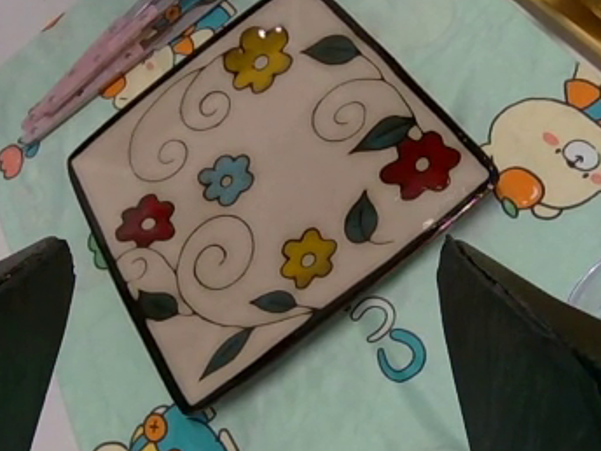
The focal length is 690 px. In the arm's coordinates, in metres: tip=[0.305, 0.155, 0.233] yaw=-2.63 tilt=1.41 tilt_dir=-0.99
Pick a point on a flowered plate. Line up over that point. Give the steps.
Flowered plate: at (269, 179)
Spot straight below the gripper: (435, 424)
Gap right in the image ≈ -0.084 m
Gap up in the image ≈ 0.143 m
Image right, in the arm's axes = (cos(yaw), sin(yaw)) = (cos(-2.63), sin(-2.63)) = (-0.872, -0.490)
Image up, in the arm's axes = (-sin(yaw), cos(yaw)) = (0.490, -0.872)
Move = gap right × image right + gap up × image up = -0.084 × (-0.872, -0.490) + 0.143 × (0.490, -0.872) = (0.143, -0.084) m
Target = tip + move = (0.305, 0.155) + (0.143, -0.084) = (0.448, 0.071) m
Length of the move = √(0.143² + (-0.084)²) = 0.166 m
Lined up to begin with (within 0.02 m)? 0.166 ≥ 0.02, so no
